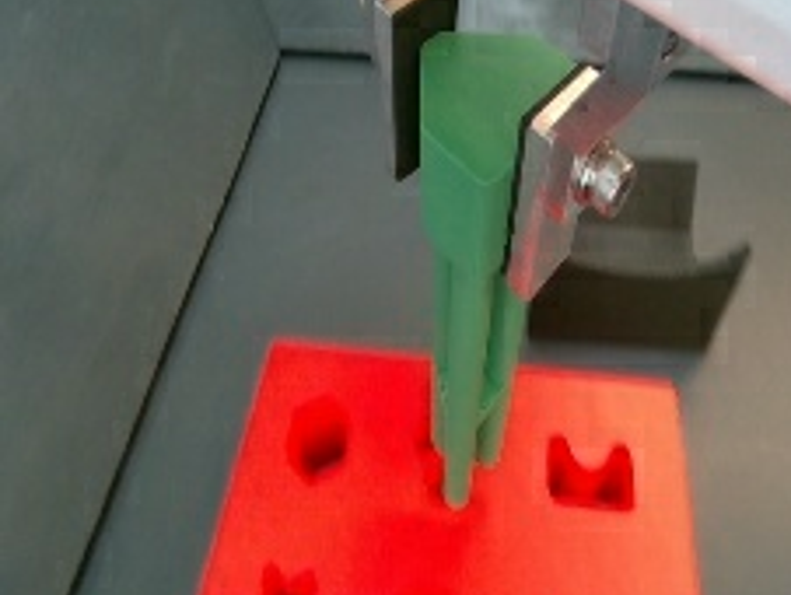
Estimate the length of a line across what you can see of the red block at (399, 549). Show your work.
Physical size ≈ 22.5 cm
Endpoints: (215, 549), (691, 549)
Size in the image = 691 - 215 = 476 px
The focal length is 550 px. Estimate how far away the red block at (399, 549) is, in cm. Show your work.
Distance from the camera = focal length * physical size / size in the image = 550 * 22.5 / 476 = 26.0 cm
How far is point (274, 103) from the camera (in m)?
0.50
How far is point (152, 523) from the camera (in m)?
0.32
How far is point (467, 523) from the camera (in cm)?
26.4
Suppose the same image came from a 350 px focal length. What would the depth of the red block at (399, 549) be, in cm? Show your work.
Distance from the camera = focal length * physical size / size in the image = 350 * 22.5 / 476 = 16.5 cm
